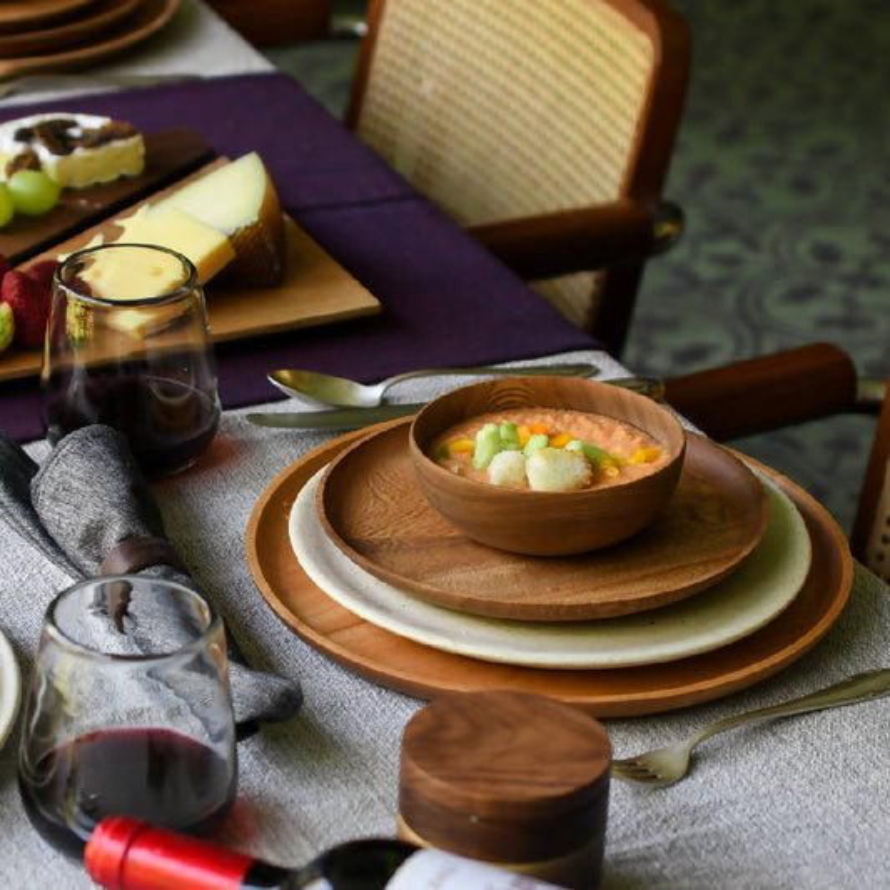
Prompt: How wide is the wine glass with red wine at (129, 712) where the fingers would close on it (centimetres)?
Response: 8.8

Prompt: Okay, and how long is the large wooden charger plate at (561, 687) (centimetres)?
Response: 27.4

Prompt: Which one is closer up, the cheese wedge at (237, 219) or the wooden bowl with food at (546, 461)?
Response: wooden bowl with food

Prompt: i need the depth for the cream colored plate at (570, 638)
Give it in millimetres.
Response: 1042

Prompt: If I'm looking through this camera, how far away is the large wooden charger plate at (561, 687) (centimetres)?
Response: 102.2

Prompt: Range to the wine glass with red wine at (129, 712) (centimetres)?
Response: 89.3

